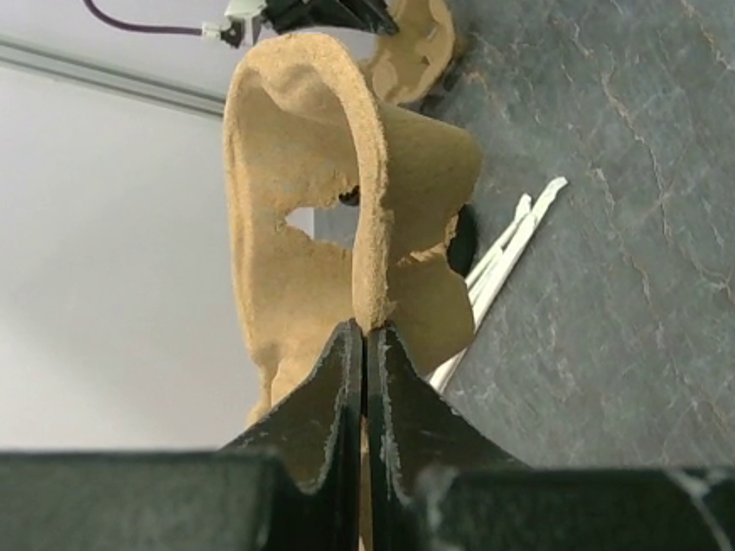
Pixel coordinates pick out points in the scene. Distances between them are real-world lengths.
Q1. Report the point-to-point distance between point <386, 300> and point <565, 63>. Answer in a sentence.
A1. The 3D distance between point <386, 300> and point <565, 63> comes to 420 millimeters.

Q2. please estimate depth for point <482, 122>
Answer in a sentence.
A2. The distance from the camera to point <482, 122> is 590 millimeters.

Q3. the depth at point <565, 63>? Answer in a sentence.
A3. The estimated depth of point <565, 63> from the camera is 496 millimeters.

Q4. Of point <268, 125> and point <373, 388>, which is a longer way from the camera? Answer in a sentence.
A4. Of the two, point <268, 125> and point <373, 388>, the farther is point <268, 125>.

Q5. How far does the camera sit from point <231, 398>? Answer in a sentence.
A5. In camera coordinates, point <231, 398> has a depth of 824 millimeters.

